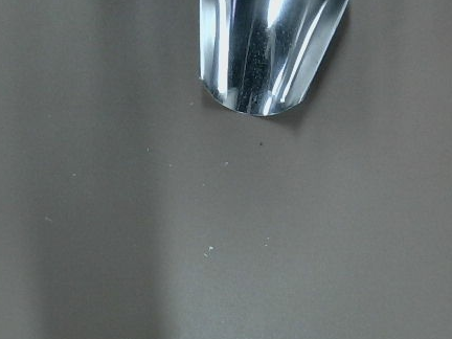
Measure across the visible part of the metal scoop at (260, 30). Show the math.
Real size ≈ 8.5 cm
Opposite edges: (200, 30), (335, 30)
Apparent size = 335 − 200 = 135 px
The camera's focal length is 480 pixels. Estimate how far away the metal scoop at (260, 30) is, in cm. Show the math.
Depth = focal length × real size / apparent size = 480 × 8.5 / 135 = 30.2 cm
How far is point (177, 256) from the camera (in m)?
0.340
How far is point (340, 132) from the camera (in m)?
0.333
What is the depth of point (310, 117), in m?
0.333
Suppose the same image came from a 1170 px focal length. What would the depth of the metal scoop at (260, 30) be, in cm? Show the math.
Depth = focal length × real size / apparent size = 1170 × 8.5 / 135 = 73.7 cm
